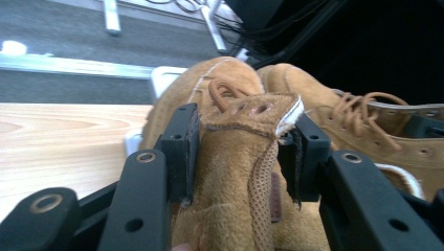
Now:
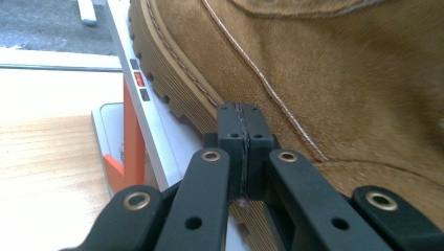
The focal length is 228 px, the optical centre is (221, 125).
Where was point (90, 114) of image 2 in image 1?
[123, 143]
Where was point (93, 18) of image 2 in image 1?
[118, 28]
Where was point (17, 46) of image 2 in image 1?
[49, 53]
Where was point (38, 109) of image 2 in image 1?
[84, 138]
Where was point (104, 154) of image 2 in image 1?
hidden
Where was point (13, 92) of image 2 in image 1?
[67, 124]
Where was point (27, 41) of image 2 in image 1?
[58, 48]
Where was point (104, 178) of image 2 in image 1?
hidden
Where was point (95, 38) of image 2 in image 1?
[118, 47]
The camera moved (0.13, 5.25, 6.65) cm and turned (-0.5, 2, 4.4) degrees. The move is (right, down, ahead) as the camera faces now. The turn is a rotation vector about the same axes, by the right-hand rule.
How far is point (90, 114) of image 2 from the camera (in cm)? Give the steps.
Match in image 1: (123, 143)
Lens distortion: small
With the camera's turn undone = (123, 143) rotated by (0.5, -2, -4.4) degrees = (115, 149)
Shift in y = 149 − 114 = 35 px
Pixels from centre = 149 − 125 = 24 px
Depth = (focal length × move down − pixels from centre × move ahead) ÷ shift = (228 × 5.25 − 24 × 6.65) ÷ 35 = (1197 − 159.6) ÷ 35 = 1037.4 ÷ 35 = 29.6 cm
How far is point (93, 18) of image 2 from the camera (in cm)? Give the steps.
Match in image 1: (118, 28)
Lens distortion: small
With the camera's turn undone = (118, 28) rotated by (0.5, -2, -4.4) degrees = (100, 33)
Shift in y = 33 − 18 = 15 px
Pixels from centre = 33 − 125 = -92 px
Depth = (focal length × move down − pixels from centre × move ahead) ÷ shift = (228 × 5.25 − (-92) × 6.65) ÷ 15 = (1197 − (-611.8)) ÷ 15 = 1808.8 ÷ 15 = 120.6 cm
